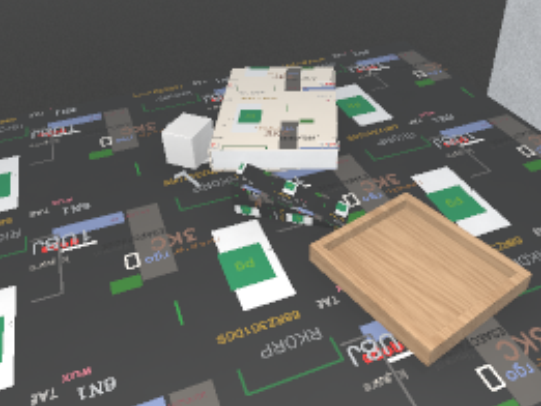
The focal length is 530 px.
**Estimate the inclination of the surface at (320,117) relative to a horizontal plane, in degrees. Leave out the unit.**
0

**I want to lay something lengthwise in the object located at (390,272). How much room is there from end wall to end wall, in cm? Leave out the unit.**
13.4

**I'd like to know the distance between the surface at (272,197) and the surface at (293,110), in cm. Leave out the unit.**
17.8

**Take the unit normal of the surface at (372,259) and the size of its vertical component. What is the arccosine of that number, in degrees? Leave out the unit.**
0

